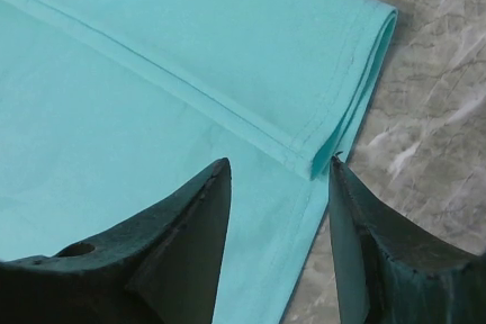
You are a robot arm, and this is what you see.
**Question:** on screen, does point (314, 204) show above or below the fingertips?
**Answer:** below

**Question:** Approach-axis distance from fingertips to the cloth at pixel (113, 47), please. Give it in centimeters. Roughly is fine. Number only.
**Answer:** 13

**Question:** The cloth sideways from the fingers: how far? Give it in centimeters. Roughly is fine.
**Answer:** 11 to the left

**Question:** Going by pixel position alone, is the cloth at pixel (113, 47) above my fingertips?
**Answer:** yes

